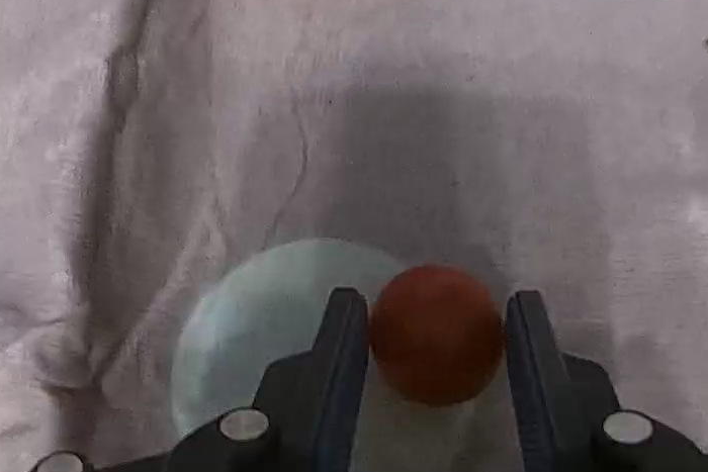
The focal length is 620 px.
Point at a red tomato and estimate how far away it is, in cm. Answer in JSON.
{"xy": [435, 353], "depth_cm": 11.5}
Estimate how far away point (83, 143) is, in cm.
11.0
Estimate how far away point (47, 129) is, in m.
0.11
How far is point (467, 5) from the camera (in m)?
0.19
